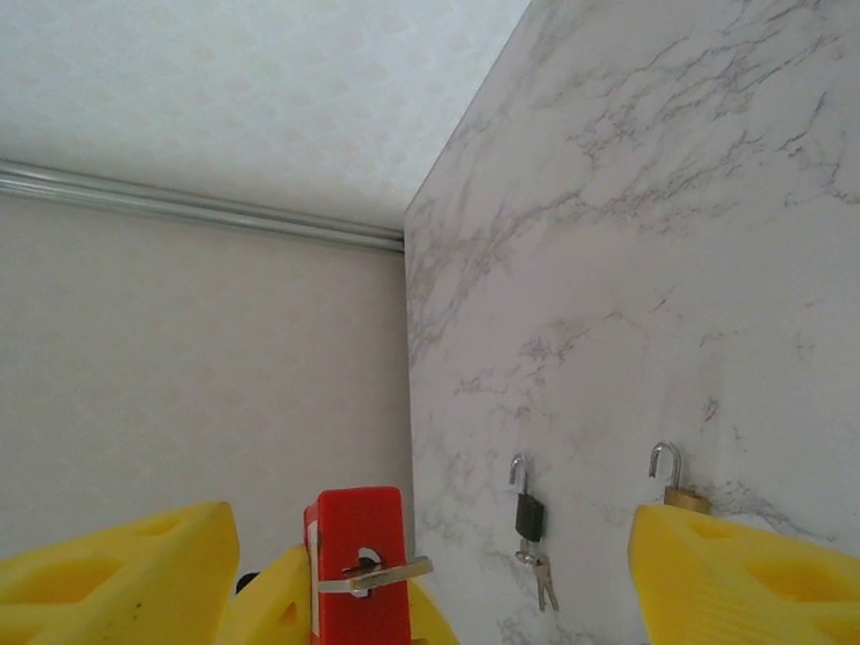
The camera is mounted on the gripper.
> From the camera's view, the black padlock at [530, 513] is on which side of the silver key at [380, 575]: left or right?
right
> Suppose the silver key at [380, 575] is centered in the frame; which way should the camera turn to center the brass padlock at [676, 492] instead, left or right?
right
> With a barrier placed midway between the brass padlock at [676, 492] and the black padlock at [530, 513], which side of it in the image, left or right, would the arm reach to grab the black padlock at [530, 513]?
left
